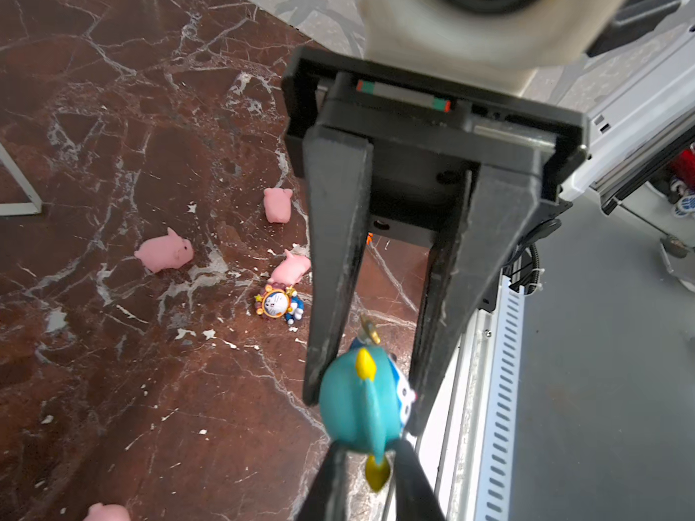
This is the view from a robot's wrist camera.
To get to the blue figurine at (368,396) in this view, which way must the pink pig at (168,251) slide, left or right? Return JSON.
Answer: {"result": "right"}
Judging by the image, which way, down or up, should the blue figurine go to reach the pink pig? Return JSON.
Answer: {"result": "up"}
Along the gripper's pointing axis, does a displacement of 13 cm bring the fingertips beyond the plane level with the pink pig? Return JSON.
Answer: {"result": false}
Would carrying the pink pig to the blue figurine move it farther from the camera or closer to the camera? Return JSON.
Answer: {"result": "closer"}
